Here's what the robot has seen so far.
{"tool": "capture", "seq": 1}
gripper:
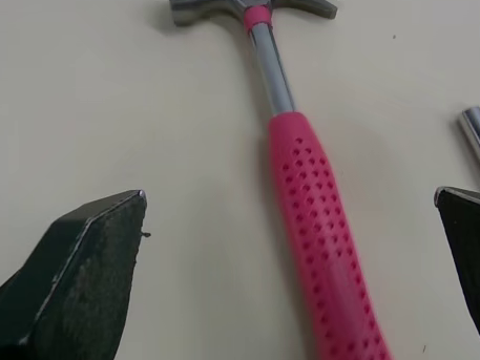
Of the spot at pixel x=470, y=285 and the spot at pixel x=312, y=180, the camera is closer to the spot at pixel x=470, y=285.
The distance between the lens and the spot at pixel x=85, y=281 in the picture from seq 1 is 7 cm.
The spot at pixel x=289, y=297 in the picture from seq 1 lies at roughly 14 cm from the camera.
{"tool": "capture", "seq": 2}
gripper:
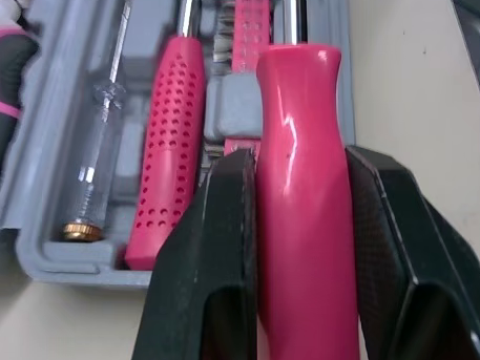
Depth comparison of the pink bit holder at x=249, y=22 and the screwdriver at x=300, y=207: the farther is the pink bit holder.
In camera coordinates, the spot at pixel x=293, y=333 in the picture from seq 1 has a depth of 13 cm.
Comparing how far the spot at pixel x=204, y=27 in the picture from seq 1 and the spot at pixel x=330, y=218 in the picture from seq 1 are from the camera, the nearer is the spot at pixel x=330, y=218 in the picture from seq 1.
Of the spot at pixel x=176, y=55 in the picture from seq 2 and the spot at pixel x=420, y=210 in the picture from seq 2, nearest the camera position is the spot at pixel x=420, y=210 in the picture from seq 2.
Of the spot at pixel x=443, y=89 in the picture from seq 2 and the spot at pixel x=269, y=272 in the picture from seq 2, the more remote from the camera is the spot at pixel x=443, y=89 in the picture from seq 2.
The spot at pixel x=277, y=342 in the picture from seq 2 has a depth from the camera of 7 cm.
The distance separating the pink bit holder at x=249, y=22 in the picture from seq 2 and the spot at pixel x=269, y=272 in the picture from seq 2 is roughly 14 cm.
